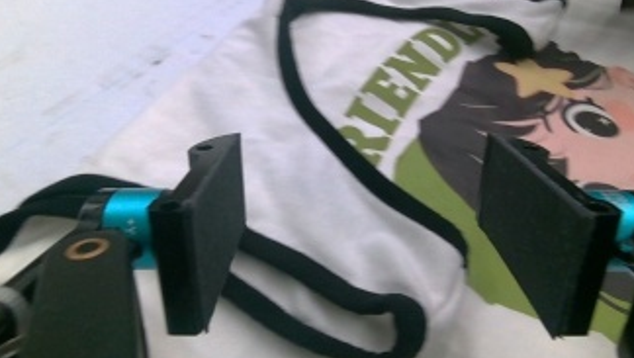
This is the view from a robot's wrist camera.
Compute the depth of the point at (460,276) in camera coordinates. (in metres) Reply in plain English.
The depth of the point at (460,276) is 0.149 metres.
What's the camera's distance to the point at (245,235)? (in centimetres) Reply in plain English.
The point at (245,235) sits 15.3 centimetres from the camera.
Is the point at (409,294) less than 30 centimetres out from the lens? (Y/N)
Y.
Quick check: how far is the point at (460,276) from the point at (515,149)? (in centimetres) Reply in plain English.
The estimated distance from the point at (515,149) to the point at (460,276) is 6.9 centimetres.
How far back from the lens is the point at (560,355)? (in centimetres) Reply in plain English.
The depth of the point at (560,355) is 13.3 centimetres.
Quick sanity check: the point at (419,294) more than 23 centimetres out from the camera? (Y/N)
N.
